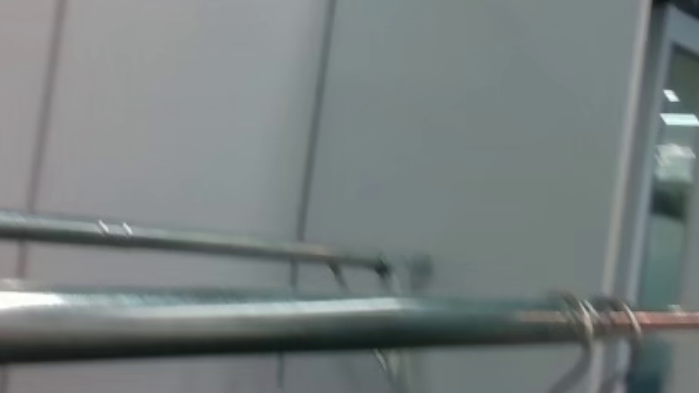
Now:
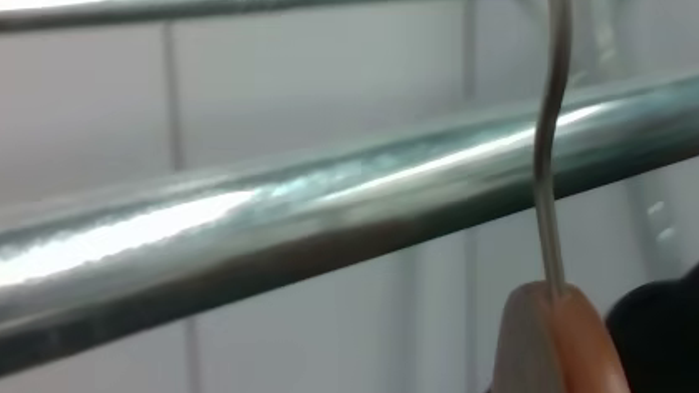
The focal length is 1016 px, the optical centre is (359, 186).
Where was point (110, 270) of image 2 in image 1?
[16, 320]
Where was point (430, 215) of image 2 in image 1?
[207, 340]
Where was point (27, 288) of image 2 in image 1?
out of view
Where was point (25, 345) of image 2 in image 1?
out of view
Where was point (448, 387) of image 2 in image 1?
out of view
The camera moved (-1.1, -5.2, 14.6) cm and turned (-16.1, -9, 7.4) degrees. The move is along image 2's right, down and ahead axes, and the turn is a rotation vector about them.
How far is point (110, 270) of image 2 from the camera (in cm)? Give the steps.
Match in image 1: (16, 320)
Lens distortion: small
Corrected for the turn = (16, 320) rotated by (16.1, 9, -7.4) degrees = (188, 65)
Disparity in y = 65 - 270 = -205 px
Pixels from centre = 65 - 186 = -121 px
Depth = (focal length × move down - pixels from centre × move ahead) / disparity = (1016 × (-5.2) - (-121) × 14.6) / (-205) = (-5283.2 - (-1766.6)) / (-205) = -3516.6 / (-205) = 17.2 cm
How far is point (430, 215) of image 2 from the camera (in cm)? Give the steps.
Match in image 1: (207, 340)
Lens distortion: small
Corrected for the turn = (207, 340) rotated by (16.1, 9, -7.4) degrees = (371, 60)
Disparity in y = 60 - 215 = -155 px
Pixels from centre = 60 - 186 = -126 px
Depth = (focal length × move down - pixels from centre × move ahead) / disparity = (1016 × (-5.2) - (-126) × 14.6) / (-155) = (-5283.2 - (-1839.6)) / (-155) = -3443.6 / (-155) = 22.2 cm
